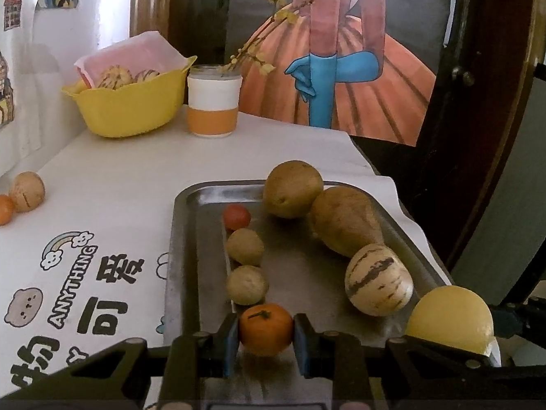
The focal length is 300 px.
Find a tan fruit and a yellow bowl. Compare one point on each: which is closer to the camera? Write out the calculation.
Tan fruit: pixel (294, 184), depth ≈ 25.7 cm
Yellow bowl: pixel (130, 110), depth ≈ 36.5 cm
Comparison: 25.7 < 36.5
Closer: tan fruit
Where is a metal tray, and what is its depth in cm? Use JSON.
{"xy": [305, 275], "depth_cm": 23.3}
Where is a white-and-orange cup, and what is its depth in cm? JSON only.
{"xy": [214, 90], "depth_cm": 39.1}
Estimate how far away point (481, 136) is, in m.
0.663
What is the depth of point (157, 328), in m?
0.180
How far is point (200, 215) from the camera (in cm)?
27.9
